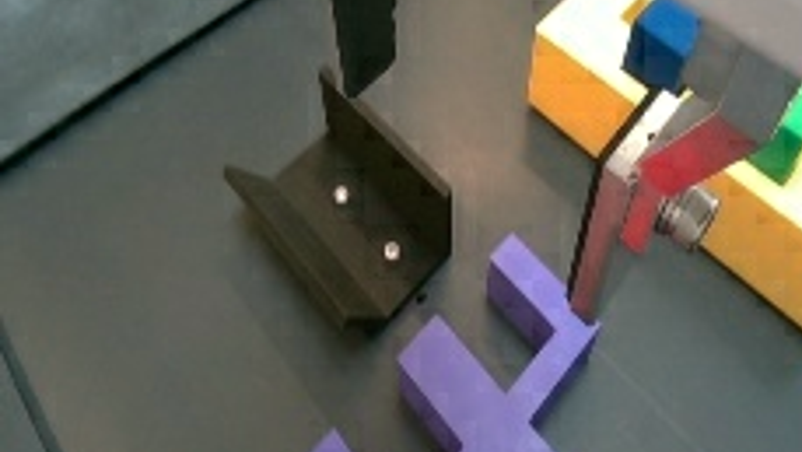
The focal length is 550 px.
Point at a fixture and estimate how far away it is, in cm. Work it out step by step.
Pixel: (351, 226)
Opposite edges: (295, 159), (422, 285)
Size in pixels = √((422 - 295)² + (285 - 159)²) = 179 px
Physical size ≈ 12.0 cm
Depth = focal length × physical size / size in pixels = 550 × 12.0 / 179 = 36.9 cm
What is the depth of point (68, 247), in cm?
36.5
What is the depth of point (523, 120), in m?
0.41
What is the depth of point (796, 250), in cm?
31.1
